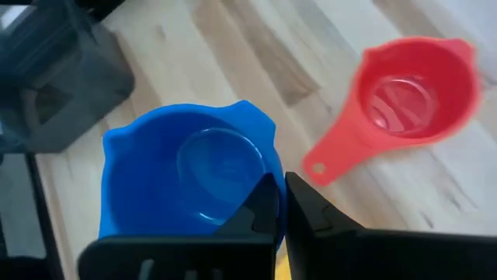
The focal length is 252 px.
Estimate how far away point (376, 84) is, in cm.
22.5
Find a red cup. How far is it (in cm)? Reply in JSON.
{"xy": [416, 86], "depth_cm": 22.0}
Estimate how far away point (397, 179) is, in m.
0.223
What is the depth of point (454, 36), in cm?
22.8
